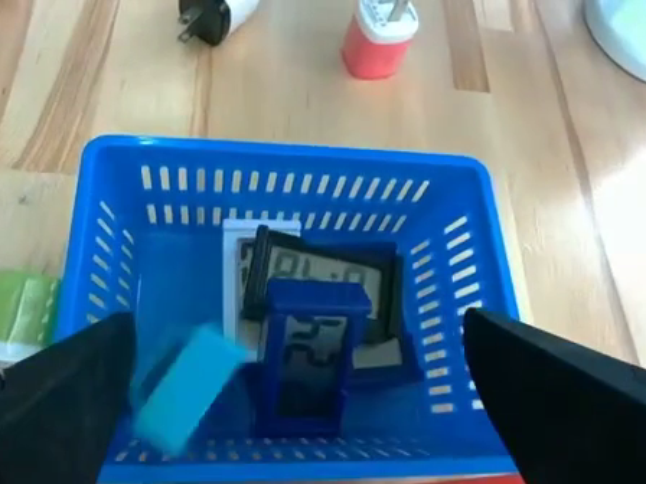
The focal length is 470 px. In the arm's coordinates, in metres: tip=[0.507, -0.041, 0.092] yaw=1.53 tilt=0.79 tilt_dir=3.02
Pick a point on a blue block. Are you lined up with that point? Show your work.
Blue block: pixel (310, 353)
Going straight down, the gripper lands at: (279, 381)
Error right in the picture: about 0.011 m
Error up in the picture: about 0.008 m
Picture right, in the arm's axes = (cos(yaw), sin(yaw)) = (cos(1.53), sin(1.53)) = (0.041, 0.999)
Picture up, in the arm's axes = (-sin(yaw), cos(yaw)) = (-0.999, 0.041)
Move = error right * picture right + error up * picture up = 0.011 * (0.041, 0.999) + 0.008 * (-0.999, 0.041) = (-0.008, 0.011) m
New position = tip + move = (0.507, -0.041) + (-0.008, 0.011) = (0.499, -0.030) m
Distance to move = sqrt((-0.008)^2 + 0.011^2) = 0.014 m
Lined up (within 0.02 m)? 0.014 < 0.02, so yes
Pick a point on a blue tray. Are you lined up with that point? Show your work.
Blue tray: pixel (283, 151)
Going straight down, the gripper lands at: (279, 381)
Error right in the picture: about -0.001 m
Error up in the picture: about 0.079 m
Picture right, in the arm's axes = (cos(yaw), sin(yaw)) = (cos(1.53), sin(1.53)) = (0.041, 0.999)
Picture up, in the arm's axes = (-sin(yaw), cos(yaw)) = (-0.999, 0.041)
Move = error right * picture right + error up * picture up = -0.001 * (0.041, 0.999) + 0.079 * (-0.999, 0.041) = (-0.079, 0.002) m
New position = tip + move = (0.507, -0.041) + (-0.079, 0.002) = (0.428, -0.039) m
Distance to move = sqrt((-0.079)^2 + 0.002^2) = 0.079 m
Lined up (within 0.02 m)? 0.079 >= 0.02, so no
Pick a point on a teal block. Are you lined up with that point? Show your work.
Teal block: pixel (183, 382)
Going straight down, the gripper lands at: (279, 381)
Error right in the picture: about -0.033 m
Error up in the picture: about -0.004 m
Picture right, in the arm's axes = (cos(yaw), sin(yaw)) = (cos(1.53), sin(1.53)) = (0.041, 0.999)
Picture up, in the arm's axes = (-sin(yaw), cos(yaw)) = (-0.999, 0.041)
Move = error right * picture right + error up * picture up = -0.033 * (0.041, 0.999) + (-0.004) * (-0.999, 0.041) = (0.003, -0.033) m
New position = tip + move = (0.507, -0.041) + (0.003, -0.033) = (0.510, -0.074) m
Distance to move = sqrt(0.003^2 + (-0.033)^2) = 0.033 m
Lined up (within 0.02 m)? 0.033 >= 0.02, so no
